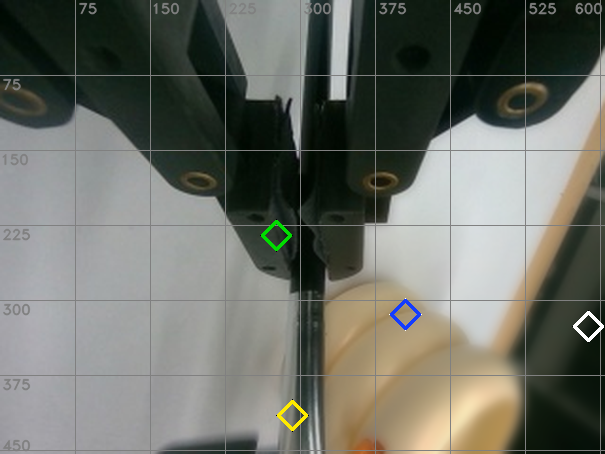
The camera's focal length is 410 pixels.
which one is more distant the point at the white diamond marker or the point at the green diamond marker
The point at the white diamond marker
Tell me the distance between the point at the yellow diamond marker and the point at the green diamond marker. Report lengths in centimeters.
About 4 cm
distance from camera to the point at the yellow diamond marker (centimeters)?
About 9 cm
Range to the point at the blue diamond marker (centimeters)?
About 21 cm
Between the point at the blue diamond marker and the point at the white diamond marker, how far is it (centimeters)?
About 167 cm
